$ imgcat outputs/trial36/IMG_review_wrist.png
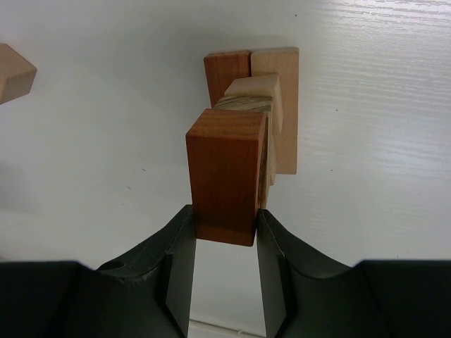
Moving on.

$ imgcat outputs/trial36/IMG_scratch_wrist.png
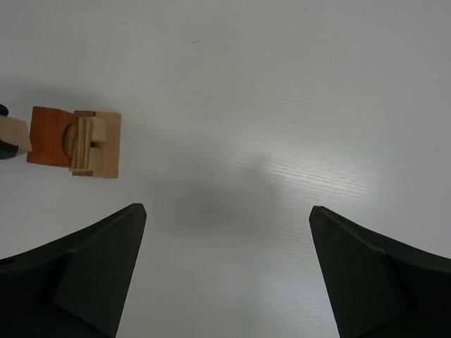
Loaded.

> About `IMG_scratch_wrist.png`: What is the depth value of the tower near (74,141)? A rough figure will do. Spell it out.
Twelve inches.
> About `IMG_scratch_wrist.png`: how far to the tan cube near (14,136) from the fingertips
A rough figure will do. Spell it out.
Eight inches.
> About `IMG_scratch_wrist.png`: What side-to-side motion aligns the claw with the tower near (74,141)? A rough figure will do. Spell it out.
Seven inches left.
